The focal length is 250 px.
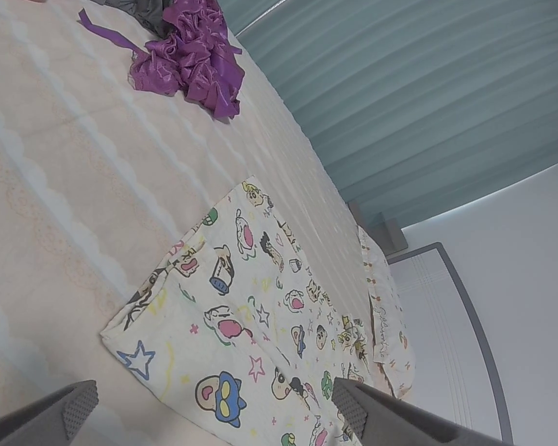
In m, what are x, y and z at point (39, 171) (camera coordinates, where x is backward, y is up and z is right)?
(-0.116, 0.041, -0.151)

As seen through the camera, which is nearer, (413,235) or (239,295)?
(239,295)

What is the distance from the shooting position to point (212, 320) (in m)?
0.183

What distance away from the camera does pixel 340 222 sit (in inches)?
41.07

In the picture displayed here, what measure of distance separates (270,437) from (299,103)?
5.128 feet

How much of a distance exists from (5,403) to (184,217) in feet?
0.660

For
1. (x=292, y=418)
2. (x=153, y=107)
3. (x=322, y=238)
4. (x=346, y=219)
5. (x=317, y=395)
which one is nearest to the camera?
(x=292, y=418)

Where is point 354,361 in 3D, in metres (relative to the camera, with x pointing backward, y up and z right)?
(-0.515, -0.299, 0.183)

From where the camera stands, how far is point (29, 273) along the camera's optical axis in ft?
0.292

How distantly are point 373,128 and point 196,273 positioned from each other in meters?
1.596

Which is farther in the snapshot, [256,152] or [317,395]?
[256,152]

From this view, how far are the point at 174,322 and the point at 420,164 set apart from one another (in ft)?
6.014

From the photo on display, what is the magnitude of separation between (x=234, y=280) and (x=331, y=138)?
148.7 cm

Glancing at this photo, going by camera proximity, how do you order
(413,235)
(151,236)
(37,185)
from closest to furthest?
(37,185), (151,236), (413,235)

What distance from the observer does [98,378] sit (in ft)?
0.321

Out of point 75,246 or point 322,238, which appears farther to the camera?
point 322,238

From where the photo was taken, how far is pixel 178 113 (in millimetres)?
310

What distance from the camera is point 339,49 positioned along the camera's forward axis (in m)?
1.284

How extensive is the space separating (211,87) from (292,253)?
0.289 meters

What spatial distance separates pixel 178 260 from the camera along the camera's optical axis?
0.627ft

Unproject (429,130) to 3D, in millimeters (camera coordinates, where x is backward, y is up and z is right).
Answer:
(-1483, 578, 942)

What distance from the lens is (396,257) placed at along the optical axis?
5.315 ft

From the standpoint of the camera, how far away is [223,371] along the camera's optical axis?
170 millimetres
